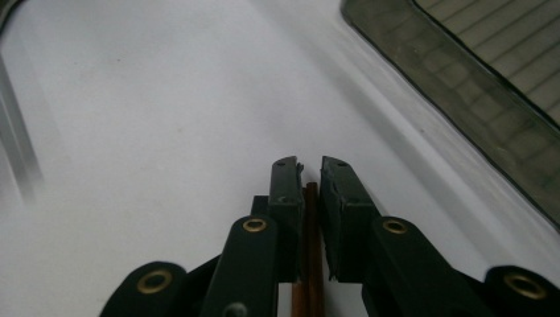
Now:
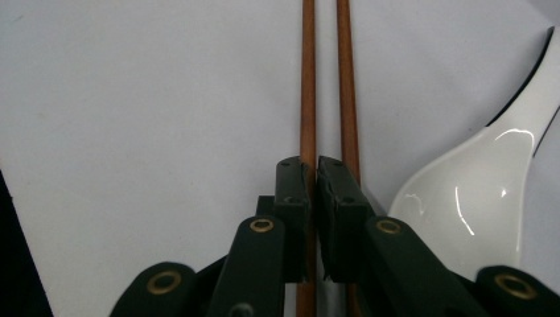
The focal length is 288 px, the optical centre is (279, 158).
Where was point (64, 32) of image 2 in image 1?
out of view
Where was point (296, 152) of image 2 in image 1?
moved
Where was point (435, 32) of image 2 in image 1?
out of view
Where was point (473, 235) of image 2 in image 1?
out of view
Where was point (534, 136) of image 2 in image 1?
out of view
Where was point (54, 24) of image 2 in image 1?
out of view
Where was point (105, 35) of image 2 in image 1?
out of view
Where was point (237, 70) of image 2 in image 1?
out of view
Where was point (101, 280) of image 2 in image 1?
out of view
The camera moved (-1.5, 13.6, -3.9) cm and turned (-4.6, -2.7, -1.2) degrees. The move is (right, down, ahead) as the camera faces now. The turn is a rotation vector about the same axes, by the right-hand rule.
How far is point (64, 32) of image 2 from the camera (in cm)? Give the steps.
Same point in image 1: out of view, so can't triangulate
Estimated depth ≈ 13.9 cm
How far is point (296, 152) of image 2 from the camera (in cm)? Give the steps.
Same point in image 1: it moved, so can't triangulate
Estimated depth ≈ 10.8 cm
